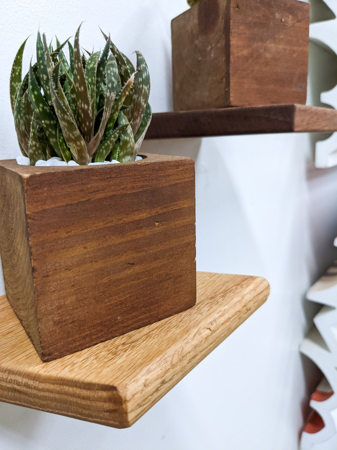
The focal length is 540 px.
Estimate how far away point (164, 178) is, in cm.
32.2
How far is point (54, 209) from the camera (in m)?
0.282
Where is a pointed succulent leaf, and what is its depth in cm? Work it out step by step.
Location: (82, 94)
Opposite edges: (78, 27), (86, 141)
Size in the image = sqrt((86 - 78)**2 + (141 - 27)**2) = 114 px
Real size ~ 6.3 cm
Distance from the camera = focal length * real size / size in the image = 540 * 6.3 / 114 = 29.8 cm
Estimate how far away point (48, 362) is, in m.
0.290
